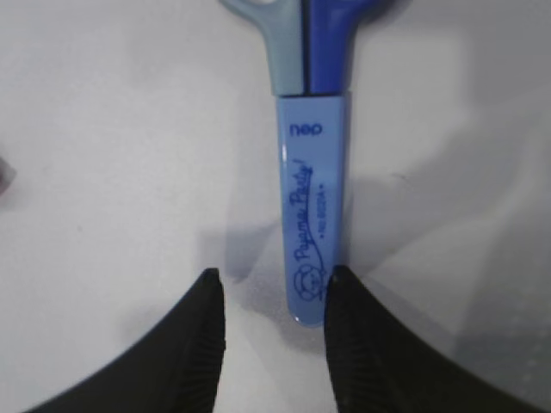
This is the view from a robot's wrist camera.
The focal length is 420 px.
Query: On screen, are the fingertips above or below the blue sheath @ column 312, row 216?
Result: below
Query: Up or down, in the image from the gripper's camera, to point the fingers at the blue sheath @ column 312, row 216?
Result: up
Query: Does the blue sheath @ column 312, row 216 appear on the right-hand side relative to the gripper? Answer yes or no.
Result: yes
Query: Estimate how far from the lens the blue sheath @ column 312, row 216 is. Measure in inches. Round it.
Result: 5
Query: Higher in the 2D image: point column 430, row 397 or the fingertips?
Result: the fingertips
